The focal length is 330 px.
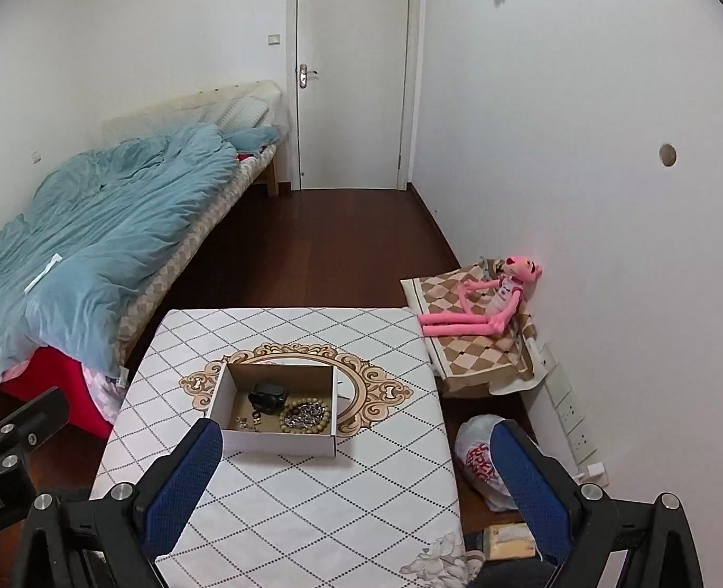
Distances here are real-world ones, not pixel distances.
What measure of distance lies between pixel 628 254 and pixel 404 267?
121.4 centimetres

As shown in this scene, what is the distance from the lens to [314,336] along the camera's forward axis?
0.623 metres

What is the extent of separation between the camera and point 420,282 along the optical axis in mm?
1143

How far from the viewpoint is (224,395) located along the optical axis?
1.478ft

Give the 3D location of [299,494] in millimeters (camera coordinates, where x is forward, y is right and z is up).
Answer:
(376, -84, -269)

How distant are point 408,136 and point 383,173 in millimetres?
374

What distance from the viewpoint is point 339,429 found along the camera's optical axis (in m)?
0.465

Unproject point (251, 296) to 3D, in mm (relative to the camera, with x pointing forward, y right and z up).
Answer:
(1431, -502, -7)

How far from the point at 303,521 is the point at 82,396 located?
0.636 metres

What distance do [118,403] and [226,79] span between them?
90.28 inches

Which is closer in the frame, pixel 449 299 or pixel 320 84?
pixel 449 299

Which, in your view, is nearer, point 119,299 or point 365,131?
point 119,299

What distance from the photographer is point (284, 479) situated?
39.2 centimetres

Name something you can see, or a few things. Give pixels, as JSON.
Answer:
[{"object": "plastic bag", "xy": [482, 459]}]

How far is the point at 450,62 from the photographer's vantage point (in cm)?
141.8

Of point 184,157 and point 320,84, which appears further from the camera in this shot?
point 320,84

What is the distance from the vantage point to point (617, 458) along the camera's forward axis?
471 millimetres

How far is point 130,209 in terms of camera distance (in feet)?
2.802
